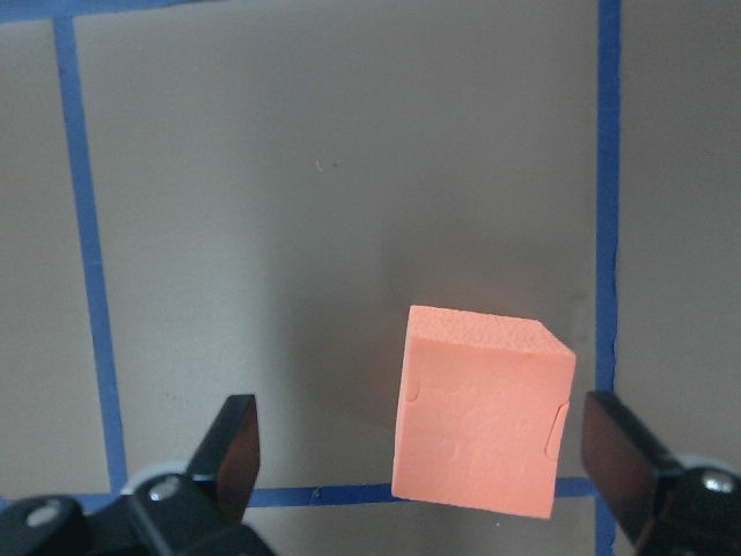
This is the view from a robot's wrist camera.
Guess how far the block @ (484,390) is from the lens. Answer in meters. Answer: Roughly 0.196 meters
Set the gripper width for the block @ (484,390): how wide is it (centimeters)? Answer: Roughly 6.0 centimeters
